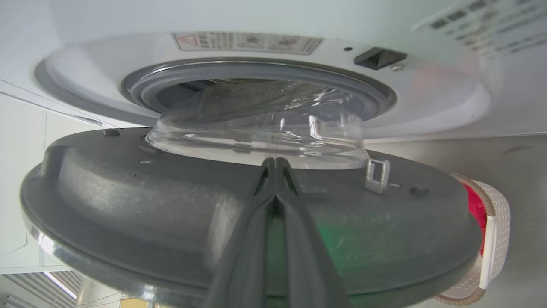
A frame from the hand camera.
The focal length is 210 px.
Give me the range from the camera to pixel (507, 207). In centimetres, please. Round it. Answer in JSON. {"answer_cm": 35}
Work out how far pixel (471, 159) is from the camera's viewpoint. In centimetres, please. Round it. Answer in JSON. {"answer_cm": 46}
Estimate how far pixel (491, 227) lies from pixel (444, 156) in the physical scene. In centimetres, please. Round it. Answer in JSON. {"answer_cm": 21}
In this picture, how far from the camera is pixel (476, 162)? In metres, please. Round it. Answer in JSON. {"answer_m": 0.45}
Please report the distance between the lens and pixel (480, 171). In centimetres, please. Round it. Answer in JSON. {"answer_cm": 44}
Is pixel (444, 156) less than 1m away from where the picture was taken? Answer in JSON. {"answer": true}
